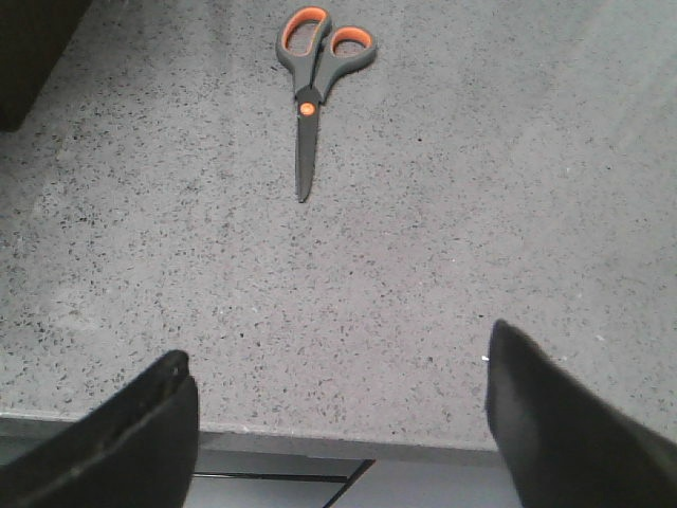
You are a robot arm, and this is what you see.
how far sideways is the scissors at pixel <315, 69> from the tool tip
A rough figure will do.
Left by 2cm.
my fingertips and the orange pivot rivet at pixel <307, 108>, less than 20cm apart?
No.
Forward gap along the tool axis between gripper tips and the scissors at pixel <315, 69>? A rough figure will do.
About 33cm.
